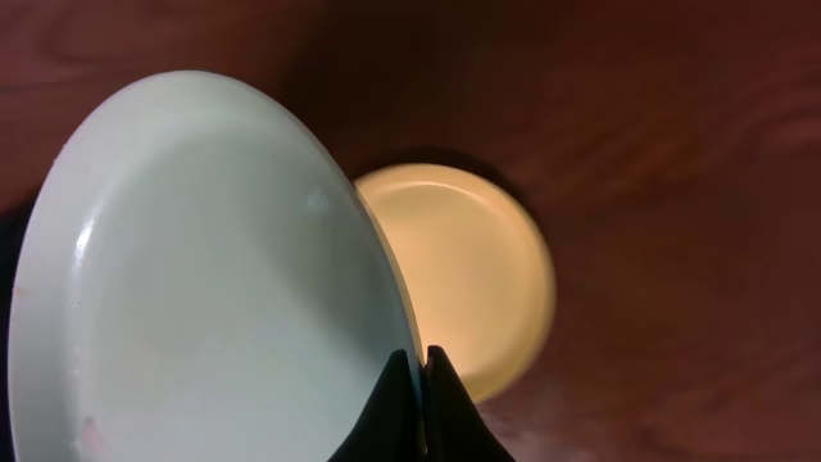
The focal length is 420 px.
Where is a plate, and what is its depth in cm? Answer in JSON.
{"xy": [463, 236], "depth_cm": 31.2}
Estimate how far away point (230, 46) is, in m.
0.333
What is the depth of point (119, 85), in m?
0.346
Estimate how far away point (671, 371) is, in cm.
30.9
